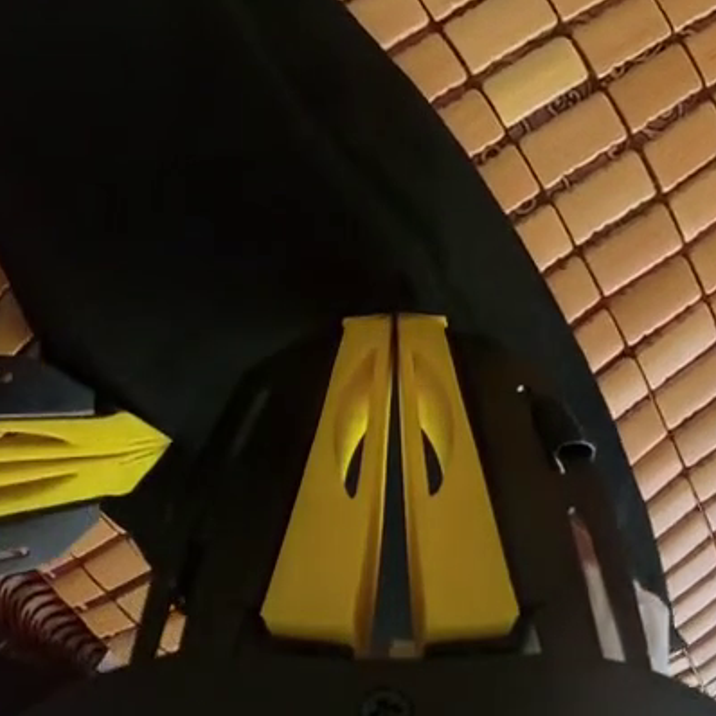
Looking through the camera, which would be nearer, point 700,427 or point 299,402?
point 299,402

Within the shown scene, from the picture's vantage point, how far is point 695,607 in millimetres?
195

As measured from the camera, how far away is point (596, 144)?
0.444ft

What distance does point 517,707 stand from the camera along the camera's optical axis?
0.148ft

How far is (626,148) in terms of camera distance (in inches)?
5.32

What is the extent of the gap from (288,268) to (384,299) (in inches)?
1.22

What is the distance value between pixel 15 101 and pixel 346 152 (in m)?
0.120

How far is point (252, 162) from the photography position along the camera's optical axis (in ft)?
0.467

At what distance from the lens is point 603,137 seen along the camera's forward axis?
0.441 feet

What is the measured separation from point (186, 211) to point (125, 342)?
0.049 m

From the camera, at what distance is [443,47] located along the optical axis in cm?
13.0

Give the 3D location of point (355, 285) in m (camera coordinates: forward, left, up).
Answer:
(0.152, 0.001, 0.022)

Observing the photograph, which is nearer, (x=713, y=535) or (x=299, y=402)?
(x=299, y=402)

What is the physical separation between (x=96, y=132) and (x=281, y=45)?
0.066 meters

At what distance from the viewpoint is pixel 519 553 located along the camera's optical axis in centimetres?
6.6

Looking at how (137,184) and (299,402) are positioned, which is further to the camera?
(137,184)

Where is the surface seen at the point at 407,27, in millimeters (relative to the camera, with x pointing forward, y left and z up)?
(129, -14, 98)

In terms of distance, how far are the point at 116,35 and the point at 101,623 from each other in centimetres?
24.6

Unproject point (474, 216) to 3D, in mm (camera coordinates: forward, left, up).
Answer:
(145, -35, 43)

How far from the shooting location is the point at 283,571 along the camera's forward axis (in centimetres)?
6.7

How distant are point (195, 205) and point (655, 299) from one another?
0.507ft

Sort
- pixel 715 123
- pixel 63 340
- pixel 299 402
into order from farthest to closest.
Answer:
pixel 63 340
pixel 715 123
pixel 299 402

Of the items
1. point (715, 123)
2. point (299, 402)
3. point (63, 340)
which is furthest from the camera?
point (63, 340)
